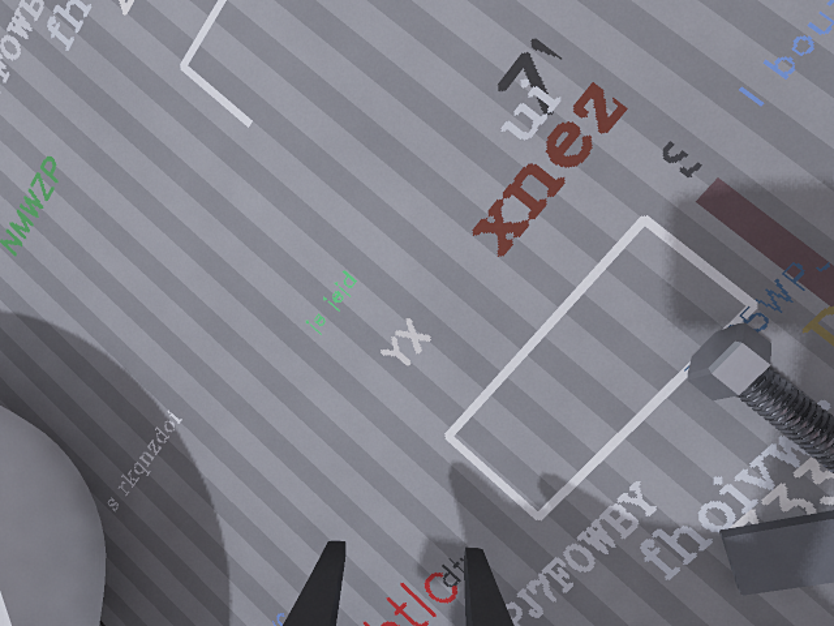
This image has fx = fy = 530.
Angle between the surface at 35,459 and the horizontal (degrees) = 55
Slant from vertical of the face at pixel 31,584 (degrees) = 19
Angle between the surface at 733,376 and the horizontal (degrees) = 0
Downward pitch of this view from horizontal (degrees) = 75
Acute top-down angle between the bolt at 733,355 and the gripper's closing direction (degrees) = 36
